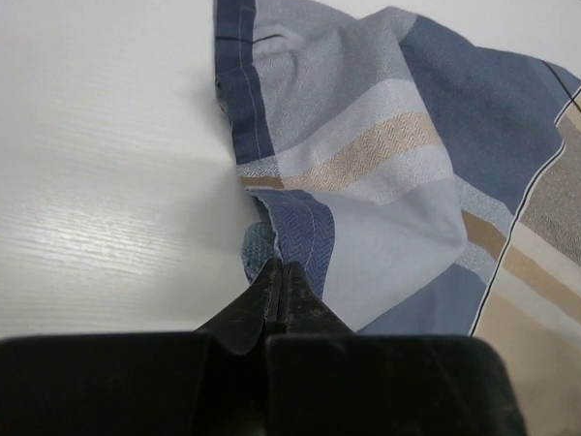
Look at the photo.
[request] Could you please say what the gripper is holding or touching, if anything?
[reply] The edge of a striped cloth
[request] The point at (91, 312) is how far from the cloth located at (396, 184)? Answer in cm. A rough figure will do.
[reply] 22 cm
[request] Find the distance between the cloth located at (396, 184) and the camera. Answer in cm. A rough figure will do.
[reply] 26 cm
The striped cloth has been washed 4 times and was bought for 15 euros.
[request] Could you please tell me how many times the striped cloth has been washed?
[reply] 4 times
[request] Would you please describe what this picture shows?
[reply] A black gripper is at the edge of a folded, striped cloth in blue, grey, white and tan, lying on a pale surface.
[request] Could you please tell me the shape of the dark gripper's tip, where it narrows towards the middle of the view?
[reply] Pointed and tapering
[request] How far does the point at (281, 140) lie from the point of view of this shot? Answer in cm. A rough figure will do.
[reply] 28 cm
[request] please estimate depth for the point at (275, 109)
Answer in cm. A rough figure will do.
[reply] 29 cm
